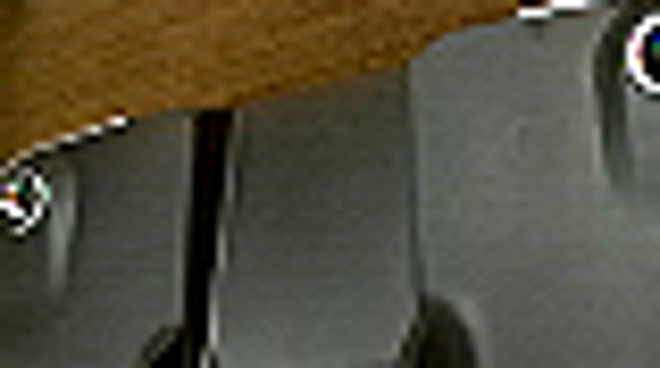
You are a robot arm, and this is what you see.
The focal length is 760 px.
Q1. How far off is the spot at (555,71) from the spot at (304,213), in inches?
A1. 8.5

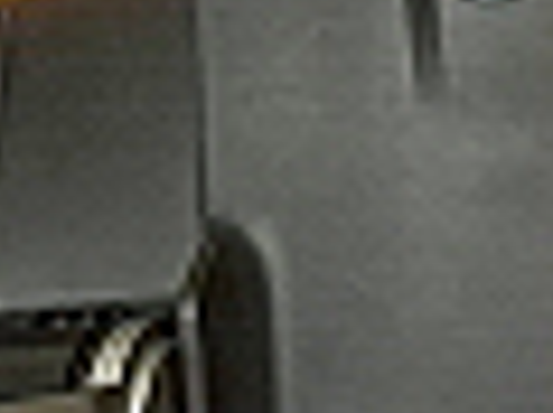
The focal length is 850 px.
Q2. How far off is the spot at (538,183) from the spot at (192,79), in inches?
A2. 8.9

